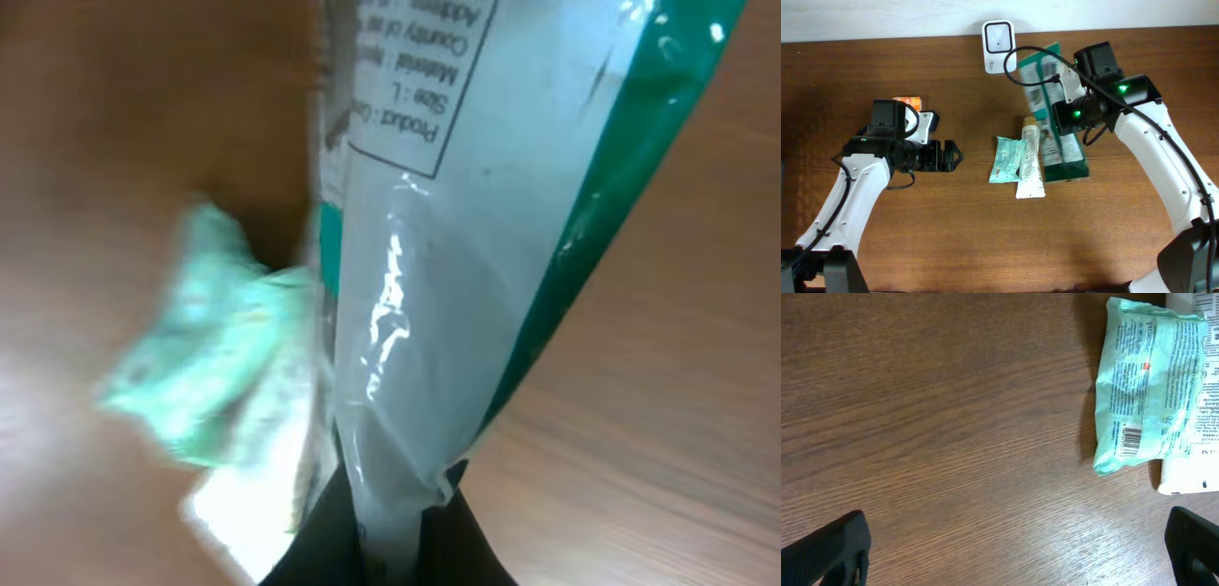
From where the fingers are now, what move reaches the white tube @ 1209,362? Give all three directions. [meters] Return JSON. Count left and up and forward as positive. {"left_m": -0.144, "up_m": 0.011, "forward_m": 0.152}
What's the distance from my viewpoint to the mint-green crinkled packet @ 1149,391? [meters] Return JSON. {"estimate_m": 0.214}
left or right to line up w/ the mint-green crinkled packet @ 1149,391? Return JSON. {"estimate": "right"}
